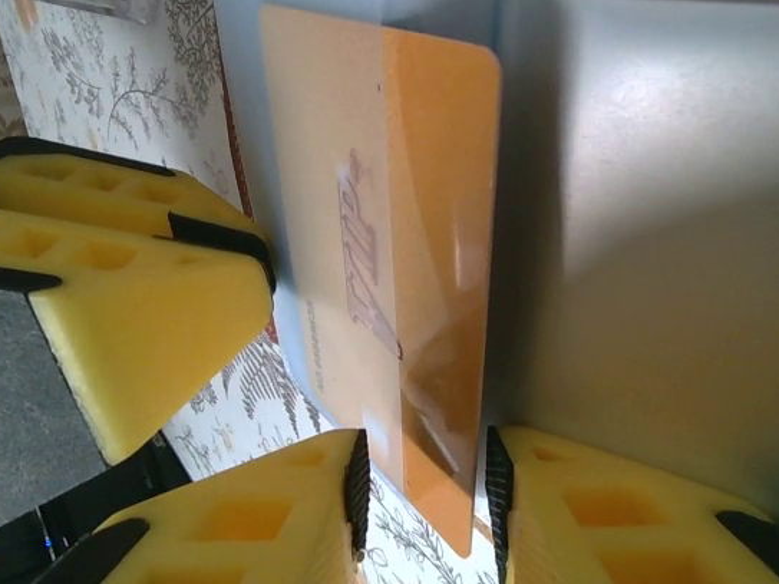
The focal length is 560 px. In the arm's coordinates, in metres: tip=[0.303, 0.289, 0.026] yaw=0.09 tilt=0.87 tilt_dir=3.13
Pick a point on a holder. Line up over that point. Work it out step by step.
Holder: at (677, 182)
Spot straight below the gripper: (433, 450)
Offset right in the picture ≈ 0.029 m
Offset up in the picture ≈ 0.050 m
Picture right, in the arm's axes = (cos(yaw), sin(yaw)) = (cos(0.09), sin(0.09)) = (0.996, 0.090)
Picture up, in the arm's axes = (-sin(yaw), cos(yaw)) = (-0.090, 0.996)
Move = offset right × picture right + offset up × picture up = 0.029 × (0.996, 0.090) + 0.050 × (-0.090, 0.996) = (0.024, 0.052) m
Target = tip + move = (0.303, 0.289) + (0.024, 0.052) = (0.327, 0.341) m
Distance to move = √(0.024² + 0.052²) = 0.057 m
Lined up to begin with (within 0.02 m)? 0.057 ≥ 0.02, so no
